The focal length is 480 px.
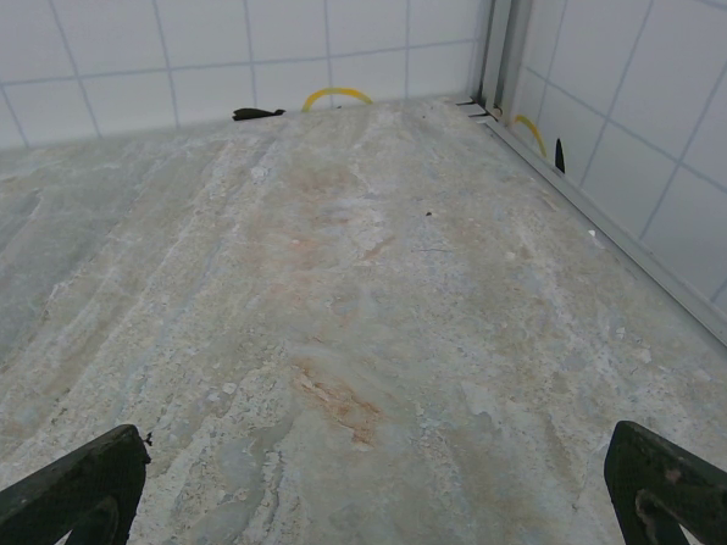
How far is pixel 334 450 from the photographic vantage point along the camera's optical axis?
0.192 m

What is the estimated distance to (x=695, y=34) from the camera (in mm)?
295

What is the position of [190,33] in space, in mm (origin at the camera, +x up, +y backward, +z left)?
(206, -409, 148)

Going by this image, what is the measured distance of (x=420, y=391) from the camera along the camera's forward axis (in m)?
0.212

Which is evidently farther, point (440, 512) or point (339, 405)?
point (339, 405)

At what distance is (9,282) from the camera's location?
267mm

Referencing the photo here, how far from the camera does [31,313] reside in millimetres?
249

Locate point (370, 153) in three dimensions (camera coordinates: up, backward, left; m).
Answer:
(0.094, -0.377, -0.005)

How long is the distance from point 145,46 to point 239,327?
11.86 inches

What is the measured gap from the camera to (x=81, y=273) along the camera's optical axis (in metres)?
0.272

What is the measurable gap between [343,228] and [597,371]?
0.539 feet

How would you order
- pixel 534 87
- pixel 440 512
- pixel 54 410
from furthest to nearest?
pixel 534 87 → pixel 54 410 → pixel 440 512

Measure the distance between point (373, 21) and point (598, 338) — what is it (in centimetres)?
35.4

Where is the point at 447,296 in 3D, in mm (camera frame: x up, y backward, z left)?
(-13, -257, -45)

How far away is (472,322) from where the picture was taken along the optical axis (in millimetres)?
243

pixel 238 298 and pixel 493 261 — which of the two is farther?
pixel 493 261

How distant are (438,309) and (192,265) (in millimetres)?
143

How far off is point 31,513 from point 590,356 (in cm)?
22.4

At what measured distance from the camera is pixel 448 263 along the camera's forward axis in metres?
0.277

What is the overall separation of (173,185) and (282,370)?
0.618ft

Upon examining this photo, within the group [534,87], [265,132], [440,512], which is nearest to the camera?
[440,512]

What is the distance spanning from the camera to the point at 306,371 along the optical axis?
0.221m

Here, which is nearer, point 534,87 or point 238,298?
point 238,298
